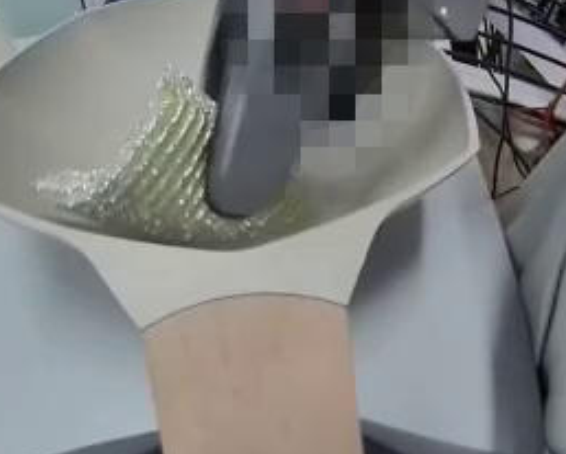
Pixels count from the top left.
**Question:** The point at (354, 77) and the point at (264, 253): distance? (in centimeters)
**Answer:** 6.4cm

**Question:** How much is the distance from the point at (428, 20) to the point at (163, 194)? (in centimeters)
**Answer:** 12.7cm

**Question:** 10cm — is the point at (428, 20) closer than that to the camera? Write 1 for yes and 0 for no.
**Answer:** 0

